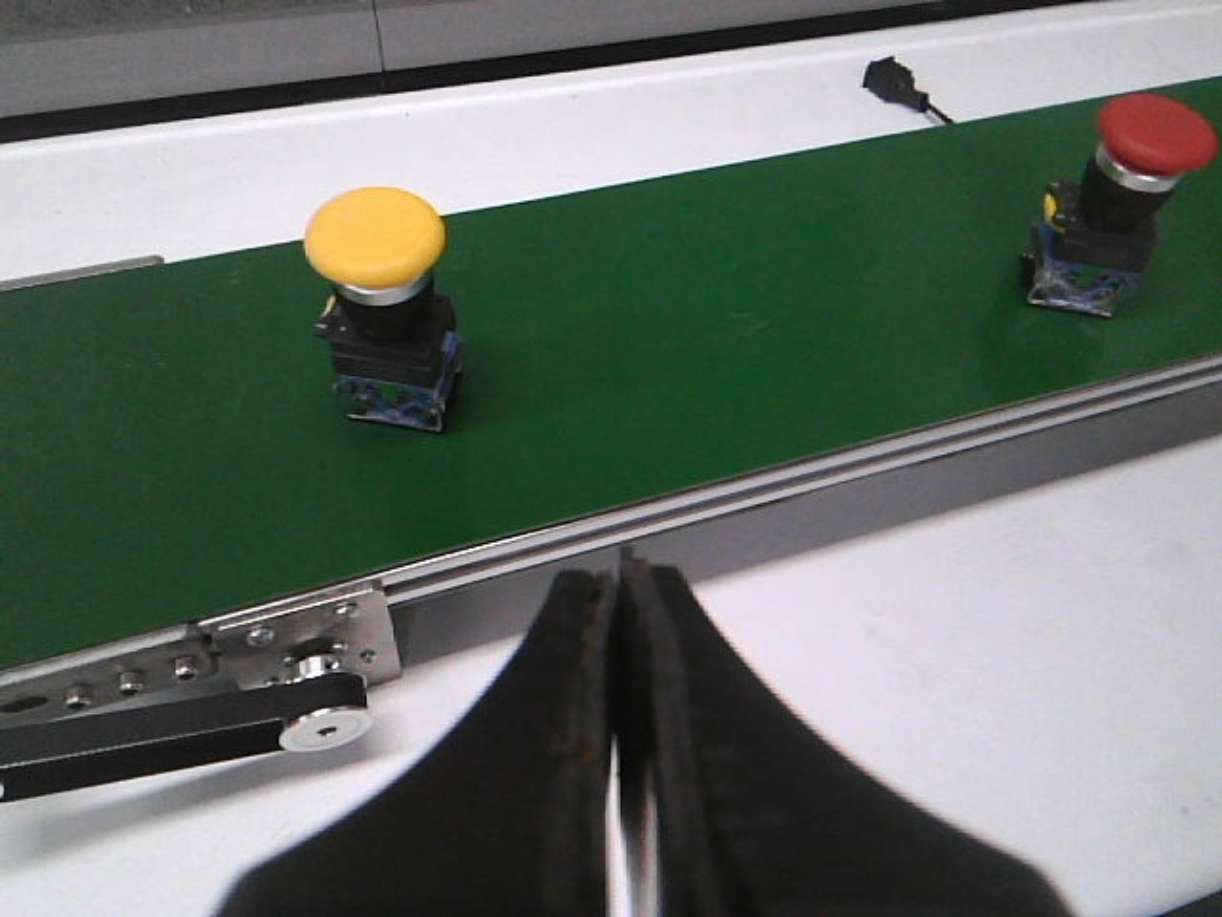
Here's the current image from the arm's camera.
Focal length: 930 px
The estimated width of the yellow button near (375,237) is 1.4 inches.
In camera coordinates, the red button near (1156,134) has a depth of 12.2 inches.
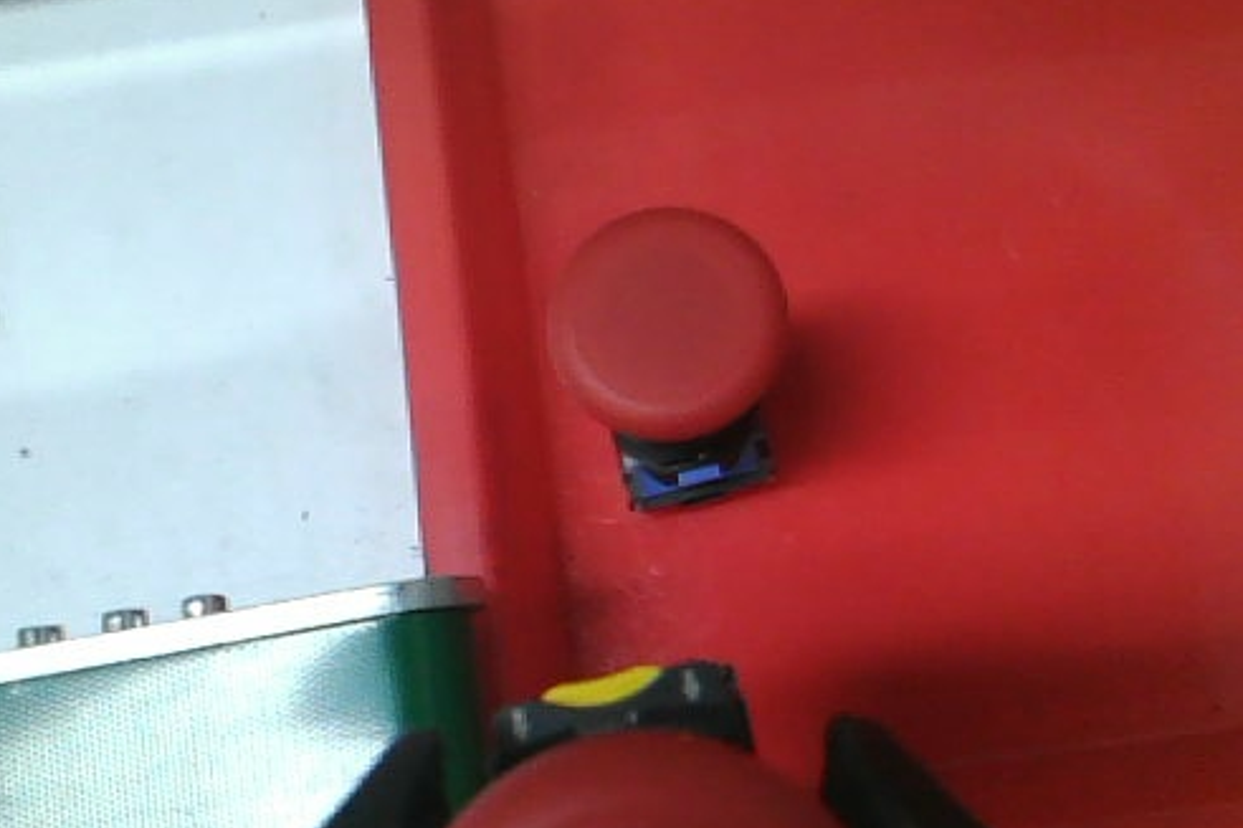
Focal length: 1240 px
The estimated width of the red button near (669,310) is 1.4 inches.
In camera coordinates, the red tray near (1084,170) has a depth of 10.9 inches.
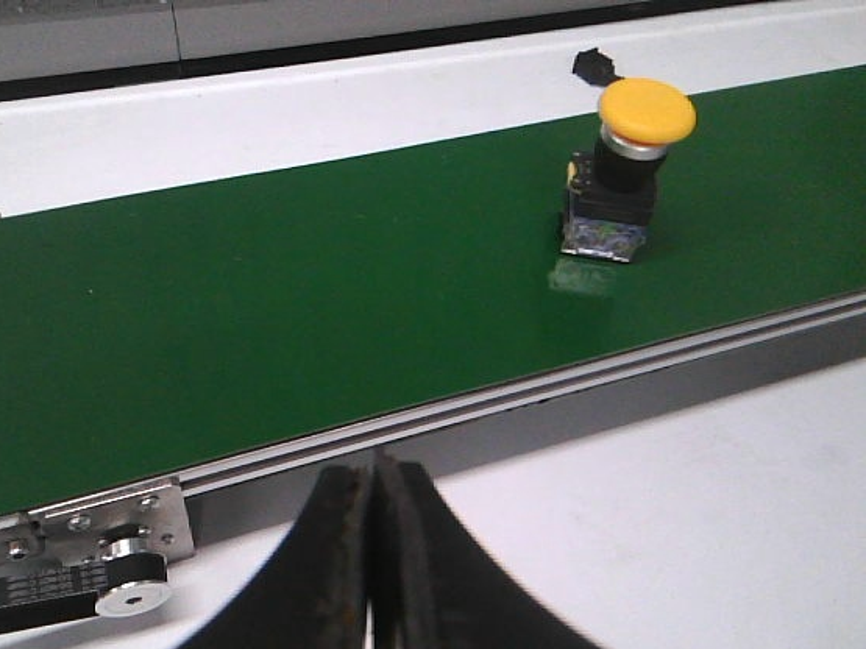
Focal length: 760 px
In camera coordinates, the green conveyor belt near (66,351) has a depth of 12.2 inches.
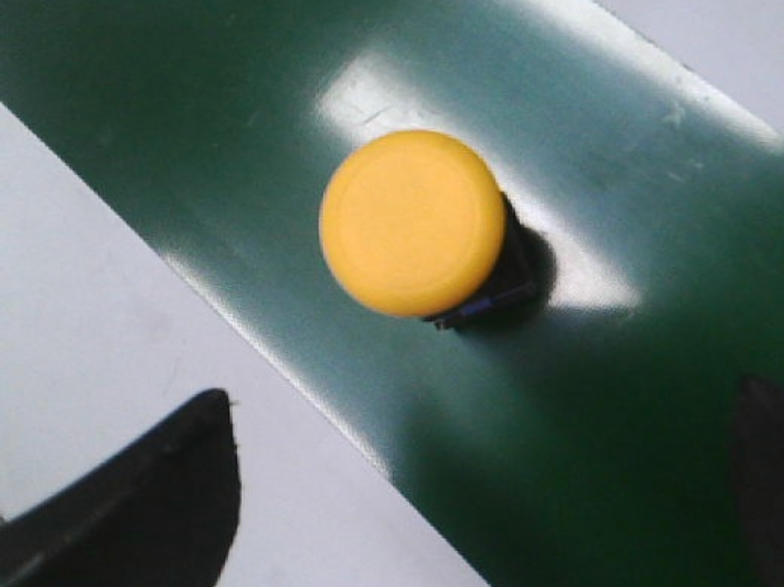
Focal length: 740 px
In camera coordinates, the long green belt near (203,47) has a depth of 9.5 inches.
